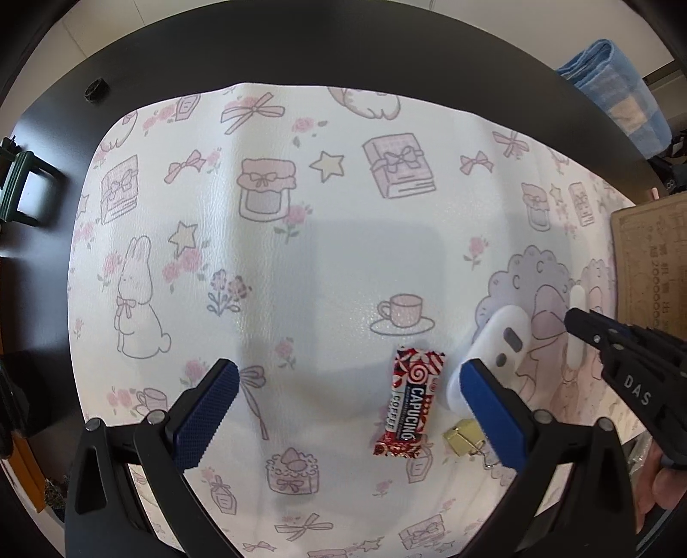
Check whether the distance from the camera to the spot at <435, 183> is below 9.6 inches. yep
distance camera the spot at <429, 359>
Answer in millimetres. 130 millimetres, roughly.
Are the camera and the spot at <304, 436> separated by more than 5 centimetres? yep
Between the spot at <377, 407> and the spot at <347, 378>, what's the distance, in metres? Close to 0.024 metres.
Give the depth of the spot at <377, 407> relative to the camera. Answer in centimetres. That's 13.2 centimetres.
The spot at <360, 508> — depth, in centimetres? Roughly 12.8 centimetres from the viewpoint.
